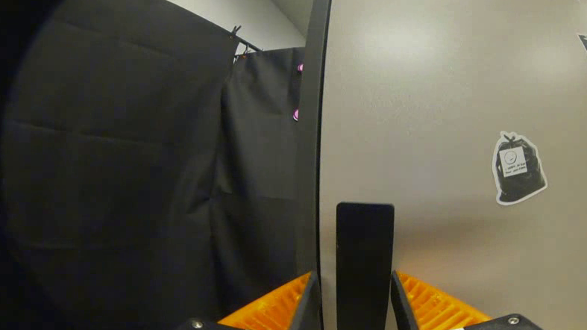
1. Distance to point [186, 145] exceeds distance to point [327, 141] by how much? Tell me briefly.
Just about 84.1 centimeters.
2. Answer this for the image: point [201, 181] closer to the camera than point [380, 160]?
no
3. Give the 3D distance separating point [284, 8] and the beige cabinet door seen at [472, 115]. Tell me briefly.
~291.2 centimeters
